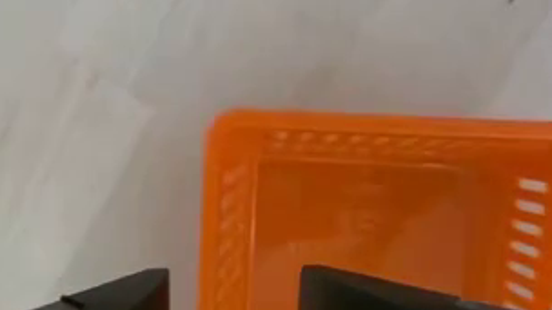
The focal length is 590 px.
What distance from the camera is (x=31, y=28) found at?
0.667 ft

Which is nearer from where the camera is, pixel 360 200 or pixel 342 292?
pixel 342 292

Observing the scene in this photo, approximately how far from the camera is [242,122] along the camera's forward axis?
0.490 feet

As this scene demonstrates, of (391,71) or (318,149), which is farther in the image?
(391,71)

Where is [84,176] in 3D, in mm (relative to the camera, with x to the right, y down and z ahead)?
(-71, 8, 211)

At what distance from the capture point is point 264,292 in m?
0.22

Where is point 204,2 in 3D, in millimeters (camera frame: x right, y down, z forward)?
(-25, -53, 207)

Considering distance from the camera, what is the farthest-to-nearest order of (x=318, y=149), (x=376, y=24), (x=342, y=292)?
(x=376, y=24)
(x=318, y=149)
(x=342, y=292)

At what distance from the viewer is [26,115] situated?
20.7 cm

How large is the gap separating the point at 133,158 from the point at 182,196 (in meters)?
0.02

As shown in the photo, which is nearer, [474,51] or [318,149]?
[318,149]

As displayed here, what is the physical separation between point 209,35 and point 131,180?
0.06m

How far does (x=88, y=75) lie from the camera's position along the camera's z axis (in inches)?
8.14

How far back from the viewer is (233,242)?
0.18 m

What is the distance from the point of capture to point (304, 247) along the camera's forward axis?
0.722 feet

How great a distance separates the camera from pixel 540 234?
0.638 feet

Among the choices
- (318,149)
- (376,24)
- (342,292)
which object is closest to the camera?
(342,292)

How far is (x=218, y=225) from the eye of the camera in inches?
6.10

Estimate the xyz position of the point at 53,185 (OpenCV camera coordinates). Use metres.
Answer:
(-0.083, 0.011, 0.210)

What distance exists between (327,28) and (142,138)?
0.07 meters

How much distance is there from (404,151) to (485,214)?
50 mm

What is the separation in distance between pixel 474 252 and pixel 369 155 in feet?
0.19

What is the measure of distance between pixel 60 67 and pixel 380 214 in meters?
0.13
